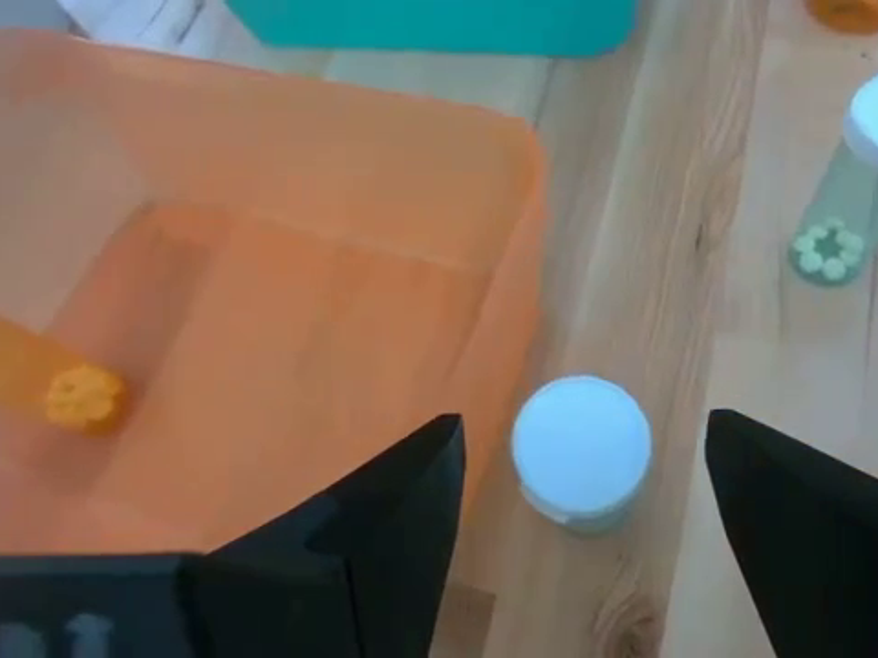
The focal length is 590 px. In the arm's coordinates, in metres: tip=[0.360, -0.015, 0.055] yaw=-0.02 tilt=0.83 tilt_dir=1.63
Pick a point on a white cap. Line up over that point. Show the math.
White cap: pixel (580, 448)
Where the gripper would land: (581, 440)
Gap right in the picture ≈ -0.001 m
Gap up in the picture ≈ -0.002 m
Picture right, in the arm's axes = (cos(yaw), sin(yaw)) = (cos(-0.02), sin(-0.02)) = (1.000, -0.020)
Picture up, in the arm's axes = (-sin(yaw), cos(yaw)) = (0.020, 1.000)
Move = gap right × picture right + gap up × picture up = -0.001 × (1.000, -0.020) + (-0.002) × (0.020, 1.000) = (-0.001, -0.002) m
Goal = tip + move = (0.360, -0.015) + (-0.001, -0.002) = (0.359, -0.017) m
Distance to move = √((-0.001)² + (-0.002)²) = 0.002 m
Lined up before moving (within 0.02 m)? 0.002 < 0.02, so yes
